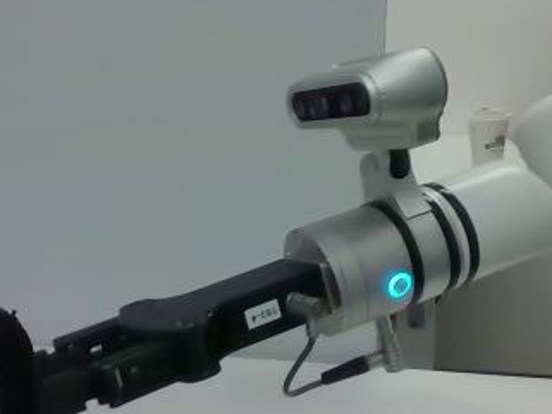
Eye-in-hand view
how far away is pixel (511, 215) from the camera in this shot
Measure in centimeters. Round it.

Maybe 58 cm.

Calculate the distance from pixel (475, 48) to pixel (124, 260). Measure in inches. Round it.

71 in or so.

